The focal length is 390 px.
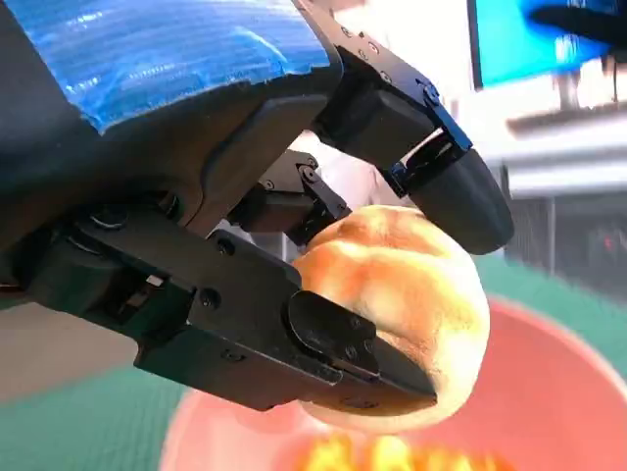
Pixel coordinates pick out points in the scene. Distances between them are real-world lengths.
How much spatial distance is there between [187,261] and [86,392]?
39.8 centimetres

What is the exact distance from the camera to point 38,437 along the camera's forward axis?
329mm

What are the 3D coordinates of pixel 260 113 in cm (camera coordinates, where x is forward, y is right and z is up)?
(6.6, -0.9, 2.1)

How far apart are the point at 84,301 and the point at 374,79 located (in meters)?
0.080

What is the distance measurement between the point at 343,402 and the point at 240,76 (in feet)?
0.229

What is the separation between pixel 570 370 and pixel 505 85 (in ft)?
2.782

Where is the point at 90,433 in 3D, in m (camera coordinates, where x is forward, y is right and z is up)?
(0.324, -0.189, -0.166)

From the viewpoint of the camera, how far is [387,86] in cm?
9.7

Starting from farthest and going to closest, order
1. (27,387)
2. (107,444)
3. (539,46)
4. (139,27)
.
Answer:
(539,46)
(27,387)
(107,444)
(139,27)

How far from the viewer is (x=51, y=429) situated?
334mm

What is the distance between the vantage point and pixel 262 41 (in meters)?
0.064

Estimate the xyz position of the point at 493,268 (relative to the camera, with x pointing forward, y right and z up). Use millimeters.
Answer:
(458, 216, -36)

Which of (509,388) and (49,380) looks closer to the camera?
(509,388)

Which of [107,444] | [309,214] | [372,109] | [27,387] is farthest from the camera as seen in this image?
[27,387]

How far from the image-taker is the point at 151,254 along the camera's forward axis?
0.207 ft

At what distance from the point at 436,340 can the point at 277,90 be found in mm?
77

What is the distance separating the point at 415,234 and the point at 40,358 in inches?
19.08

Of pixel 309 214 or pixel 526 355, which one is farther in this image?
pixel 526 355

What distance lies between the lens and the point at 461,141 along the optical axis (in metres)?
0.110

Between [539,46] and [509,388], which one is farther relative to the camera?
[539,46]

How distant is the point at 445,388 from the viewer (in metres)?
0.105

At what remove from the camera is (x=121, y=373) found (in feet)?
1.305

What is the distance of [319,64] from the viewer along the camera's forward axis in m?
0.070
